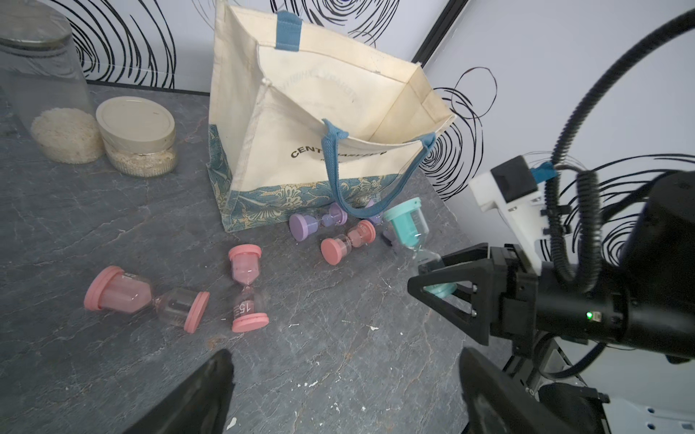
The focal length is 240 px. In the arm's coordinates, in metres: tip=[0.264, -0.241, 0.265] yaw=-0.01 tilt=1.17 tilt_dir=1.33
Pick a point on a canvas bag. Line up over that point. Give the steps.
Canvas bag: at (305, 86)
Spot straight below the gripper: (239, 395)
Offset right in the image ≈ -0.016 m (measured parallel to the ground, though from here the point appears right of the landing spot)
Offset up in the image ≈ 0.380 m
Image right, in the arm's axes = (cos(yaw), sin(yaw)) = (cos(-0.01), sin(-0.01)) = (1.000, -0.010)
Image up, in the arm's axes = (-sin(yaw), cos(yaw)) = (0.010, 1.000)
Move = offset right × image right + offset up × image up = -0.016 × (1.000, -0.010) + 0.380 × (0.010, 1.000) = (-0.012, 0.380) m
New position = tip + move = (0.264, -0.241) + (-0.012, 0.380) = (0.252, 0.139) m
Distance to move = √((-0.012)² + 0.380²) = 0.380 m
Lined up to begin with (within 0.02 m)? 0.380 ≥ 0.02, so no
